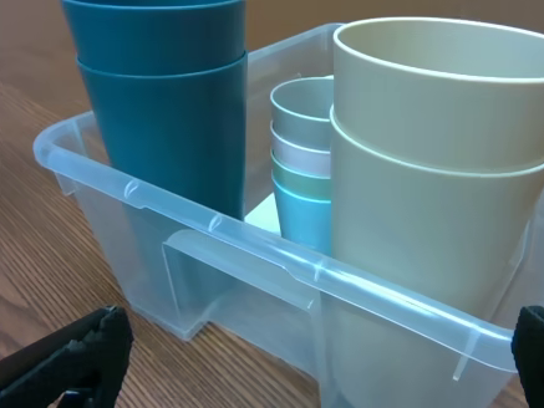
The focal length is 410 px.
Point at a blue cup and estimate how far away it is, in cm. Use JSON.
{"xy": [156, 27], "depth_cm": 17.6}
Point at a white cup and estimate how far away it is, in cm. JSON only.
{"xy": [458, 90], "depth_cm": 11.8}
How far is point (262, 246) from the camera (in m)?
0.161
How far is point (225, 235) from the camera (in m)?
0.168
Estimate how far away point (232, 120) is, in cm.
22.4
